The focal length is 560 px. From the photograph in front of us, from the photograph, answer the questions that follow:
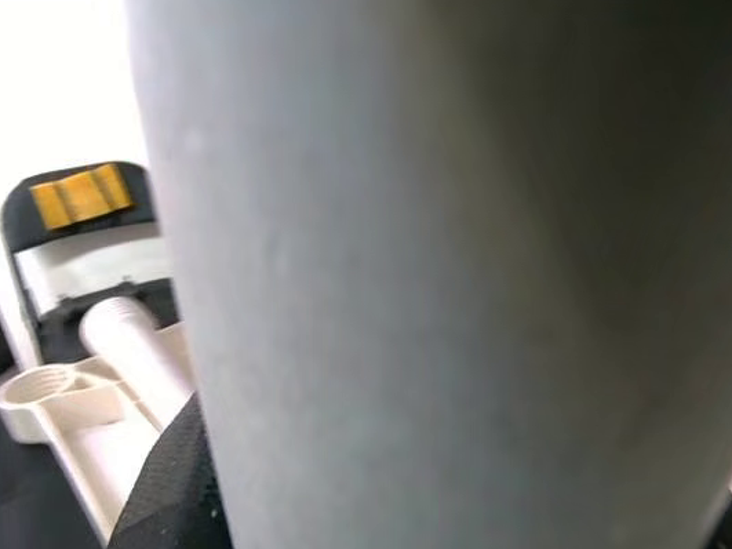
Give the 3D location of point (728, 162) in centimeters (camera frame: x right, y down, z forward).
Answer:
(2.9, -0.9, 4.6)

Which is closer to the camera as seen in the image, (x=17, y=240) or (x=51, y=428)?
(x=51, y=428)

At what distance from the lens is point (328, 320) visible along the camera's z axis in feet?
0.167

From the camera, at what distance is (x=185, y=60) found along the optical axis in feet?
0.159

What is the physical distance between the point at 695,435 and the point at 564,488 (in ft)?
0.047

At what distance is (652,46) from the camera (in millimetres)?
42

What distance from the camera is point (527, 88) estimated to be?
4.4 cm

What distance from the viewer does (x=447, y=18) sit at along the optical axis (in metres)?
0.042

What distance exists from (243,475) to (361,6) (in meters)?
0.049

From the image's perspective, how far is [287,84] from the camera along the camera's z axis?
45mm

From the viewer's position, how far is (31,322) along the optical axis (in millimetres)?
1026

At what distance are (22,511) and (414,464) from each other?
0.389 metres

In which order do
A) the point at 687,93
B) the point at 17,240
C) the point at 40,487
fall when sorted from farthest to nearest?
the point at 17,240, the point at 40,487, the point at 687,93

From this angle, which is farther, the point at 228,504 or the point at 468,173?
the point at 228,504

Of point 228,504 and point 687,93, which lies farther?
point 228,504

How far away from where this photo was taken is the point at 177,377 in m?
0.369

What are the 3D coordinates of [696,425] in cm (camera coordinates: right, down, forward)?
(3.3, 1.5, 5.6)

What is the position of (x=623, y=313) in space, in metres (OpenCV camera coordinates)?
(0.023, 0.003, 0.050)

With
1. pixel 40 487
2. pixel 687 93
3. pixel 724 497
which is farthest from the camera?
pixel 40 487

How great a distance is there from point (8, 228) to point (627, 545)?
1162 mm

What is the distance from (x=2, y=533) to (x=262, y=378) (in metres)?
0.378

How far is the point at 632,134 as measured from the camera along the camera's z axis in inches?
1.75
